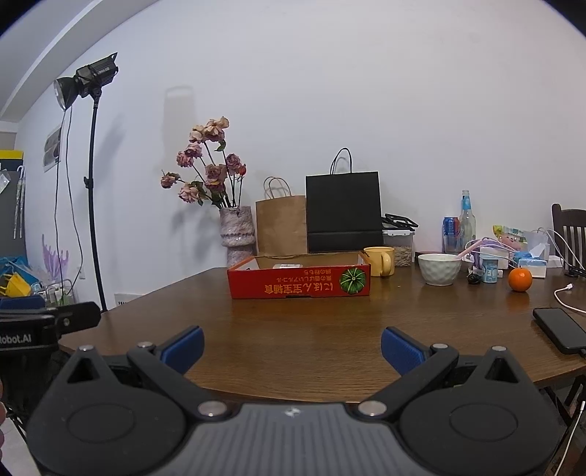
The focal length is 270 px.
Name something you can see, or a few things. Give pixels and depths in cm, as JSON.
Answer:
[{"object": "white bowl", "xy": [438, 269], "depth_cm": 59.3}, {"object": "orange", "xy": [520, 279], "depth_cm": 46.7}, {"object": "shallow red cardboard box", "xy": [299, 282], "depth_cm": 60.6}, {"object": "yellow mug", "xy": [381, 261], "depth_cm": 75.2}]

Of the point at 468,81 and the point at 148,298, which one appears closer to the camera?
the point at 148,298

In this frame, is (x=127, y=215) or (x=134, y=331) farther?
(x=127, y=215)

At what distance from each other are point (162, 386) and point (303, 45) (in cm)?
128.8

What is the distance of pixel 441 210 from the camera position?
907mm

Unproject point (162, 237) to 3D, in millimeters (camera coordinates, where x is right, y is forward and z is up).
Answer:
(-639, 1221, 132)

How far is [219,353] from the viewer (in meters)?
0.370

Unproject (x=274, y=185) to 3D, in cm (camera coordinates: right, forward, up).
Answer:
(-7.7, 104.4, 31.1)

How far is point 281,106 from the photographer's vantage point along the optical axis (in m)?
0.976

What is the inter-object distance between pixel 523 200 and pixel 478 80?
53.5cm

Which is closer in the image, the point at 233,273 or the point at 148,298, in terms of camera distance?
the point at 233,273

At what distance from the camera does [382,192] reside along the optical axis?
952mm

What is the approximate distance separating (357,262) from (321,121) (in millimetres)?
577

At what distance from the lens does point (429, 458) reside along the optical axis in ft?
0.122

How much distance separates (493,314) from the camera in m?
0.396

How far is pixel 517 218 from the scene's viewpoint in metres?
0.818

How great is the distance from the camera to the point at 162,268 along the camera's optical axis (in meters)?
1.253

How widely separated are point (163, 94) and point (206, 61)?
0.282 m
